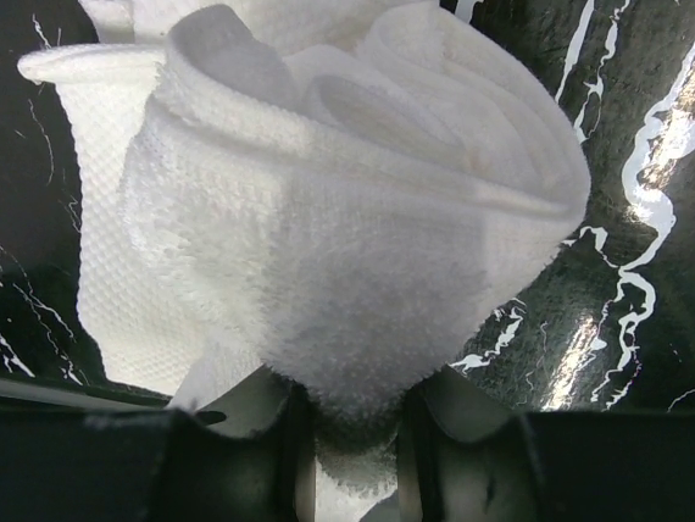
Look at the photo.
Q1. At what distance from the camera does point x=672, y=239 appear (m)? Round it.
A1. 0.17 meters.

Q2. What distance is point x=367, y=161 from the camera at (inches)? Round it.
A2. 3 inches.

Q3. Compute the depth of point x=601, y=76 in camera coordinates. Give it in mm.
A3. 147 millimeters.

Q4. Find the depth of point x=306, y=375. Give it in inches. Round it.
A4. 4 inches.

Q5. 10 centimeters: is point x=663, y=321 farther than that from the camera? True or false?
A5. True.

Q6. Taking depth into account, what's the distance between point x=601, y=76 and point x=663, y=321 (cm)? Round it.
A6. 11 centimeters.

